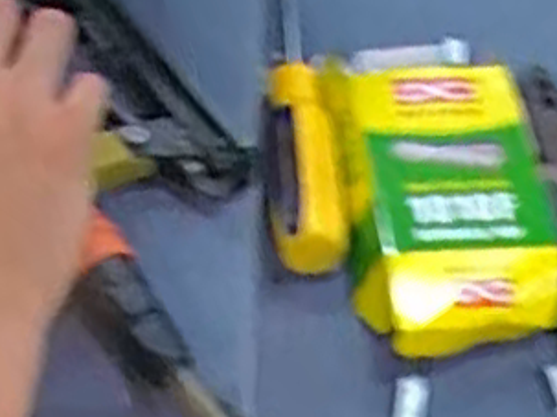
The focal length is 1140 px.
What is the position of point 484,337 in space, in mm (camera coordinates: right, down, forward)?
(84, 52, 463)

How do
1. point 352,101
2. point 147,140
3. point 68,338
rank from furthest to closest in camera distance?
point 352,101 > point 147,140 > point 68,338

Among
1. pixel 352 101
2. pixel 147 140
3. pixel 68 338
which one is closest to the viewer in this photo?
pixel 68 338

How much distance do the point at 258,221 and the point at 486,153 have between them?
0.11 m

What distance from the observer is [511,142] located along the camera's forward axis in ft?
1.73

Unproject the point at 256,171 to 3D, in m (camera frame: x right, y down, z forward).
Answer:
(-0.009, -0.016, 0.494)

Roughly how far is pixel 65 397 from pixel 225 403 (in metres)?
0.06

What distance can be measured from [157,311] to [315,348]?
70 mm

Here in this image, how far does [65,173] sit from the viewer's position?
44.6cm

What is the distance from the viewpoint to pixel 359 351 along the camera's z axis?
461mm

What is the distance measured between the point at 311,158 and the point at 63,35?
119mm

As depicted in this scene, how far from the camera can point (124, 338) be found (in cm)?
42.7

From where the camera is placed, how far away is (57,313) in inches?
17.18

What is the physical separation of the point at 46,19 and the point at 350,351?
188mm

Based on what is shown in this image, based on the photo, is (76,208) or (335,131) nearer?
(76,208)

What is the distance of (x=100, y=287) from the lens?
43.2 centimetres

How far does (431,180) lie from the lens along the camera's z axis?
0.49 meters

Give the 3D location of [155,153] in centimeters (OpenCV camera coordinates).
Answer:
(-5.2, -2.3, 48.6)

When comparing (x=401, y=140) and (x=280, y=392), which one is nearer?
(x=280, y=392)

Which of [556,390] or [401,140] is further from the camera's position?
[401,140]

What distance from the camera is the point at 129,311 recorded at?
1.411 feet

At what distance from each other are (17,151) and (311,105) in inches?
6.34

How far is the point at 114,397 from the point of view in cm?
42.8
